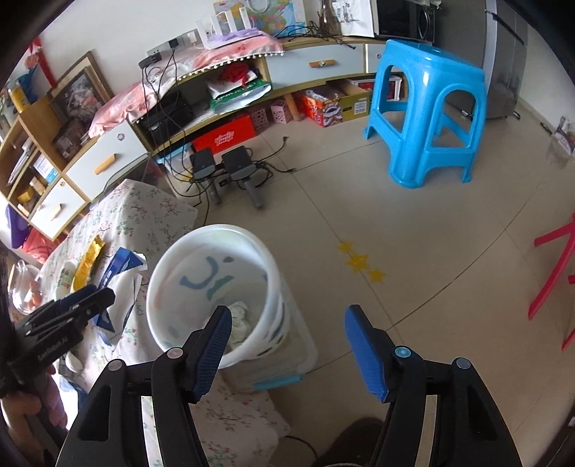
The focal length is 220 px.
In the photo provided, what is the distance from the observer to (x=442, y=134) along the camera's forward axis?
2.455 feet

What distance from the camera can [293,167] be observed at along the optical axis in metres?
0.78

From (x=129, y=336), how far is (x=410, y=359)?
0.31 metres

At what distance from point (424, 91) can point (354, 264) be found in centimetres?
53.7

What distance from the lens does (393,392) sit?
0.06m

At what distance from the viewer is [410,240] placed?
0.57 meters

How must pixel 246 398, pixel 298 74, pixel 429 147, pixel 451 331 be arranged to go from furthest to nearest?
pixel 298 74, pixel 429 147, pixel 451 331, pixel 246 398

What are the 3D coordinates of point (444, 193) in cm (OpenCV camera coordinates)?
(55.2, -21.3, 62.6)

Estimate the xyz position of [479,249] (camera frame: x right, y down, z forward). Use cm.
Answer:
(60.5, -1.1, 51.0)

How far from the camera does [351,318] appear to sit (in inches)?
3.95

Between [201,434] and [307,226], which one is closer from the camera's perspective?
[201,434]

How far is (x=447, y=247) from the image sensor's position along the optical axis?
21.20 inches

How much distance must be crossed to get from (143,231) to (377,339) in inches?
17.15

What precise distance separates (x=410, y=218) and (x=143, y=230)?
704mm

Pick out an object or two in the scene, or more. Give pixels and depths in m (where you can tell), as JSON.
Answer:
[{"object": "box", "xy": [120, 268], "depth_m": 0.176}, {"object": "bin", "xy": [215, 287], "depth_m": 0.404}, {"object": "crumpled white paper", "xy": [238, 319], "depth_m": 0.349}, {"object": "glass jar", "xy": [25, 291]}]

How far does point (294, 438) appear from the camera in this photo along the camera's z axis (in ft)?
1.27

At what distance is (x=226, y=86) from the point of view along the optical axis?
693mm

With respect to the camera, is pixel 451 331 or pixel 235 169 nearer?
pixel 451 331
